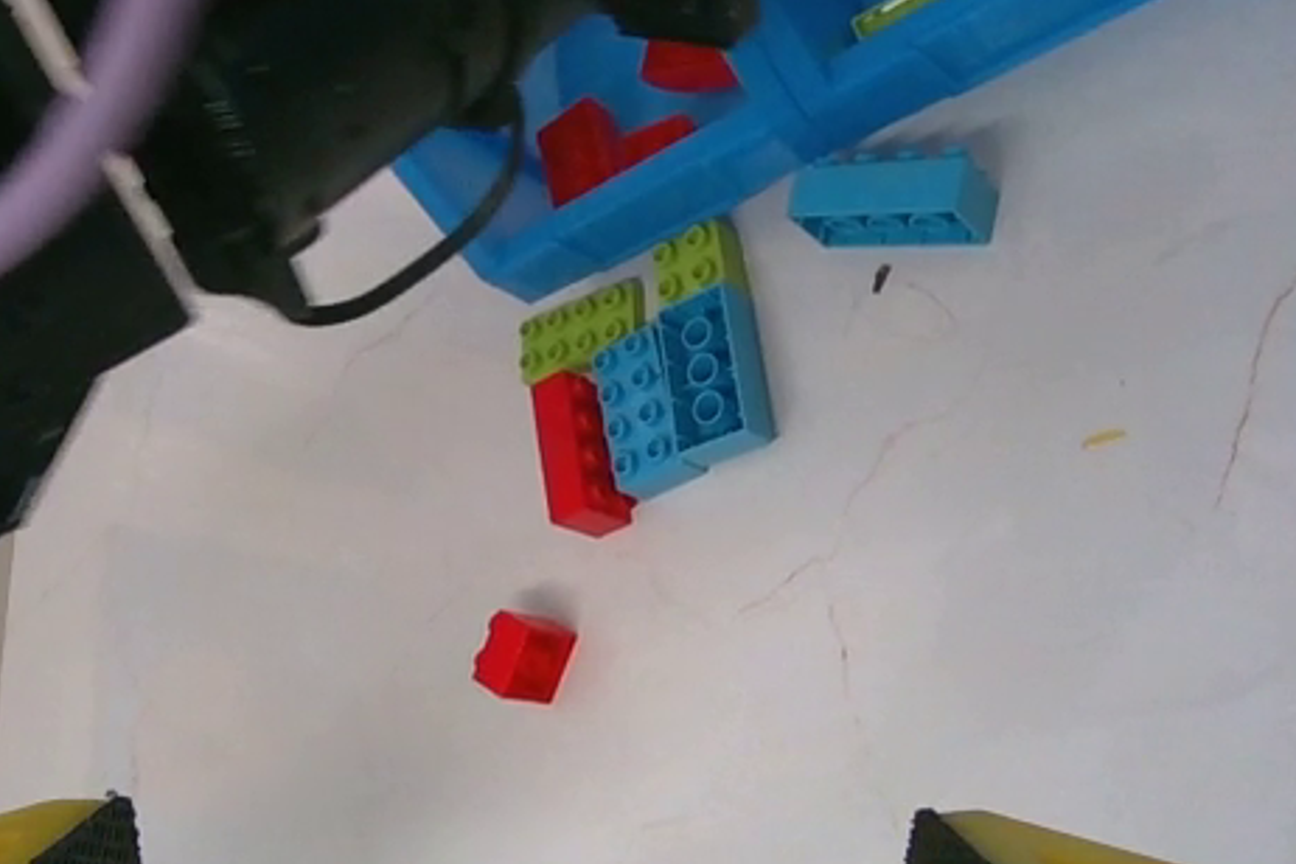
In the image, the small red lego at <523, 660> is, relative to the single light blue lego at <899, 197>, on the left.
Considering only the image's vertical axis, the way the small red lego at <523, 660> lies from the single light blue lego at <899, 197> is down.
